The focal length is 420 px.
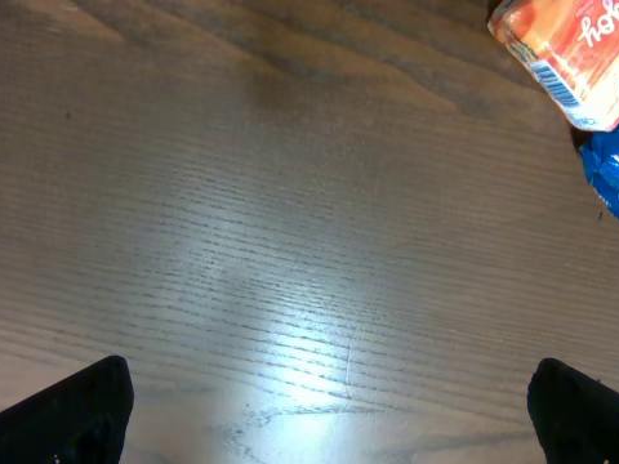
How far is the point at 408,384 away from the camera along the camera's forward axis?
0.26 m

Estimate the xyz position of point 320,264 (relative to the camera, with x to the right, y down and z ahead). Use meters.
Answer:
(0.006, 0.018, 0.232)

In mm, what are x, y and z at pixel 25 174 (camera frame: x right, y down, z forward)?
(-142, -29, 214)

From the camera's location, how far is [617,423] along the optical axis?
66mm

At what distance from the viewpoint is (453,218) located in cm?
22.5

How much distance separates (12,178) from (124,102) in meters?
0.07

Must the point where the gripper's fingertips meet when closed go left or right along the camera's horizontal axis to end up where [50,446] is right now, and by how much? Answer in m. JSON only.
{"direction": "left", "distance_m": 0.048}

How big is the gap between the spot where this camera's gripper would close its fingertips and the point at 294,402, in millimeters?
180

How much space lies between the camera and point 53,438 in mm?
75

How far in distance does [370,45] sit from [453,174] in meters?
0.08

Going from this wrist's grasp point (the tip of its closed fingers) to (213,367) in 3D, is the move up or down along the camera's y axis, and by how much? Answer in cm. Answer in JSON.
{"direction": "down", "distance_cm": 4.7}

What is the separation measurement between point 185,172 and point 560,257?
8.38 inches

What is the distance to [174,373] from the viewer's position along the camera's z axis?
0.825 feet

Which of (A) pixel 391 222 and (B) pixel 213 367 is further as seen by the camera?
(B) pixel 213 367

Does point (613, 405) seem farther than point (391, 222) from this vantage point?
No

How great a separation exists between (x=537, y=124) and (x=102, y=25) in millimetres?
216

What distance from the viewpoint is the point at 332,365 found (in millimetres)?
252

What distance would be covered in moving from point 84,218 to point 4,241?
1.76 inches

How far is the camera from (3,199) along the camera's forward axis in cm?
21.7

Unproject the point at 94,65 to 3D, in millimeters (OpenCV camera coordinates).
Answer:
(-100, -78, 199)

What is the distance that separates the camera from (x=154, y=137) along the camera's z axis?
0.686 feet

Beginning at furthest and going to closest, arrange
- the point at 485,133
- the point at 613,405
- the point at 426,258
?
the point at 426,258, the point at 485,133, the point at 613,405

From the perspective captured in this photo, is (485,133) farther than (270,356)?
No

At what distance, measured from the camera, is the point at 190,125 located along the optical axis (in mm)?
208

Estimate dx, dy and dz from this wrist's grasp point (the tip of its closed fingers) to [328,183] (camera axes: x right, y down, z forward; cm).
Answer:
(0.7, -5.9, 12.3)

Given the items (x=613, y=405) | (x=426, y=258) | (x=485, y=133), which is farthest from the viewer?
(x=426, y=258)

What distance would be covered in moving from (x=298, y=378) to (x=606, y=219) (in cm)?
20.0
